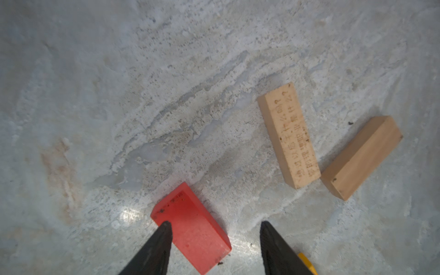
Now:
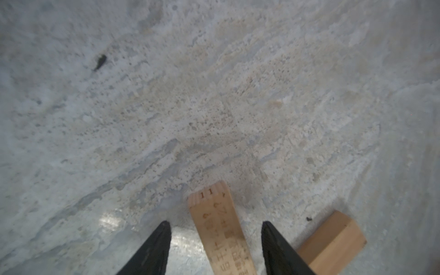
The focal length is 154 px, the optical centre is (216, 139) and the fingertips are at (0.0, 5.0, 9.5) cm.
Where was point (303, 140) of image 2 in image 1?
[343, 54]
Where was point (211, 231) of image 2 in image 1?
[281, 115]
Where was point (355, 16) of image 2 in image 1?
out of view
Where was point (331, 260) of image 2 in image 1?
[373, 150]
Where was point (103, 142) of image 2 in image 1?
[195, 52]
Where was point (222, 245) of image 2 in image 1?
[289, 127]
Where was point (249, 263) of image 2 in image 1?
[309, 145]
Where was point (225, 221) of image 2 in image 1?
[291, 107]
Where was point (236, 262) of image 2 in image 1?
[300, 143]
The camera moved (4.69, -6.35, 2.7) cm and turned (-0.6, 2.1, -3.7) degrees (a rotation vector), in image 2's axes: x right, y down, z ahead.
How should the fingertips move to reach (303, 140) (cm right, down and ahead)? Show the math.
Same point in image 1: (343, 54)
Lens distortion: small, but non-square pixels can throw off triangulation
Depth ≈ 10.8 cm
Right of the camera = (x − centre x) × depth / focal length = (303 − 216) × 10.8 / 154 = 6.1 cm
Down from the camera = (y − centre y) × depth / focal length = (140 − 139) × 10.8 / 154 = 0.1 cm
From the fingertips = (right, down, depth) − fingertips = (6.1, 0.1, 10.8) − (0.0, 5.0, 9.5) = (6.1, -4.9, 1.3) cm
Between the fingers? no
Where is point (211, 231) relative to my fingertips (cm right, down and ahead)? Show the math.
Same point in image 1: (281, 115)
Lens distortion: small
Corrected for the turn = (281, 115) rotated by (0.6, -2.1, 3.7) degrees = (276, 118)
Parallax in y = 118 − 231 = -113 px
Pixels from centre = 118 − 139 = -21 px
Depth = (focal length × move down − pixels from centre × move ahead) / parallax = (154 × (-6.35) − (-21) × 2.7) / (-113) = (-977.9 − (-56.7)) / (-113) = -921.2 / (-113) = 8.2 cm
Right of the camera ≈ -0.3 cm
Down from the camera ≈ 4.5 cm
From the fingertips = (right, down, depth) − fingertips = (-0.3, 4.5, 8.2) − (0.0, 5.0, 9.5) = (-0.3, -0.5, -1.3) cm
Between the fingers? maybe
